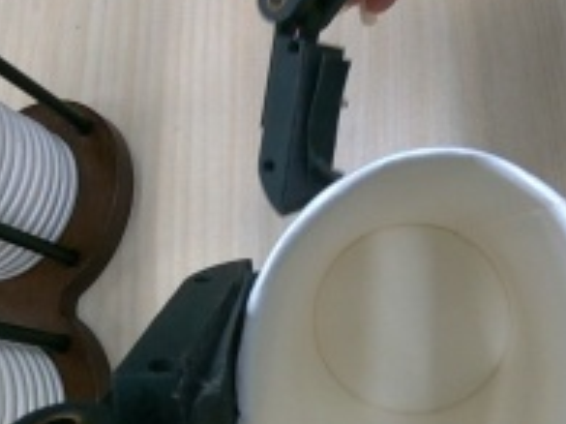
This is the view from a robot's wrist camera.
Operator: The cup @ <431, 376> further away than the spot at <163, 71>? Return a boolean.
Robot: false
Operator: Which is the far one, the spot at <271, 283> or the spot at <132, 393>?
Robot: the spot at <271, 283>
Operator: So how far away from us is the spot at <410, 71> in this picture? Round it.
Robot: 25 cm
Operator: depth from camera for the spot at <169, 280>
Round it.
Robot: 27 cm
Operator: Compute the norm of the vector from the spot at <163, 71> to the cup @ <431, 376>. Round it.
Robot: 22 cm
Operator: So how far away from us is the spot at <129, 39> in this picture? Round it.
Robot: 33 cm
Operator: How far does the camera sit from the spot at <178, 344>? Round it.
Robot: 8 cm
